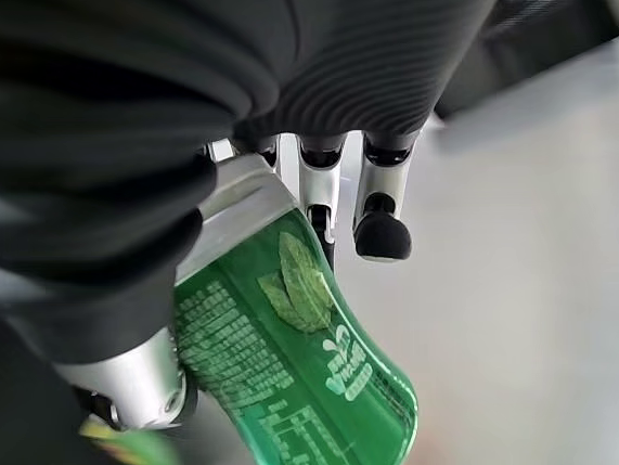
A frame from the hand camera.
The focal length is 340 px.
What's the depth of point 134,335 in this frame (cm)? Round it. about 7 cm
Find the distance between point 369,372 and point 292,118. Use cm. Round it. about 7 cm
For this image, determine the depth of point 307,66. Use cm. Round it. about 7 cm
